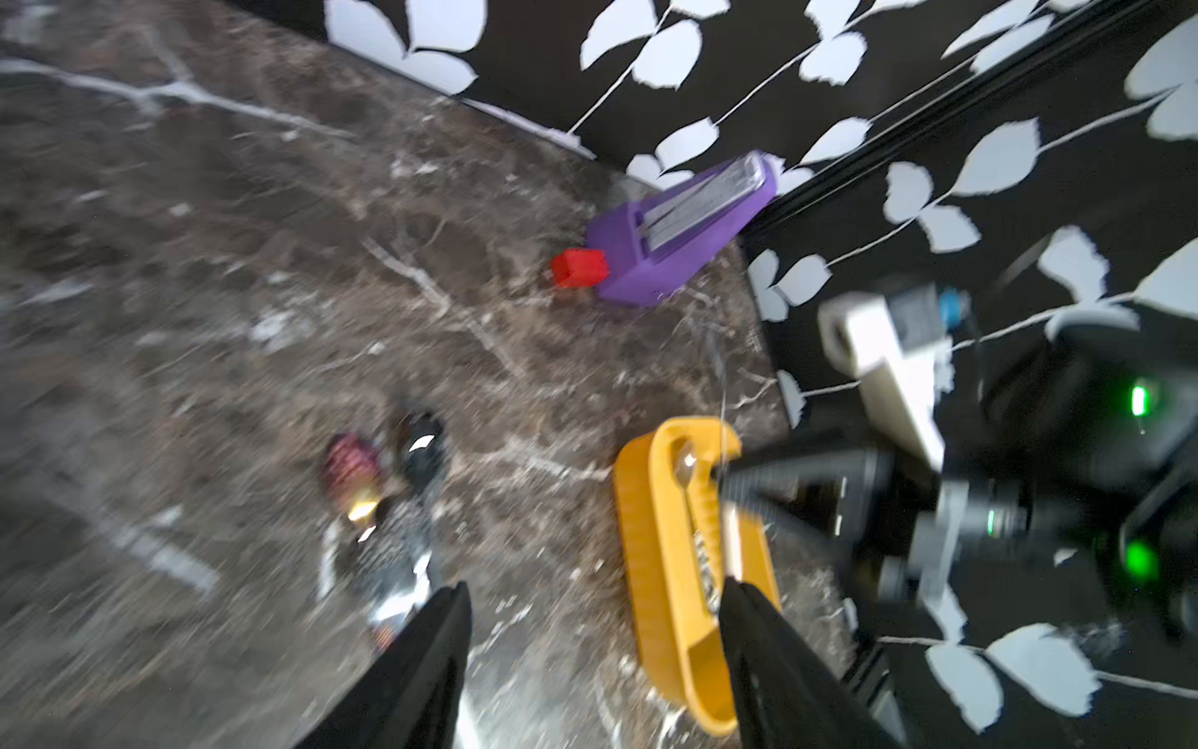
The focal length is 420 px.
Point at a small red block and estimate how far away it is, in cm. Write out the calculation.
Pixel: (580, 266)
Endpoints: (551, 269), (607, 265)
Size in pixels = sqrt((607 - 551)^2 + (269 - 265)^2) = 56 px
True size ≈ 6.3 cm
Distance = focal length * true size / size in pixels = 420 * 6.3 / 56 = 47.2 cm
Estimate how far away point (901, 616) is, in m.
0.688
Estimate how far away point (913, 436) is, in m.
0.223
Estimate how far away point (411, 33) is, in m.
0.397
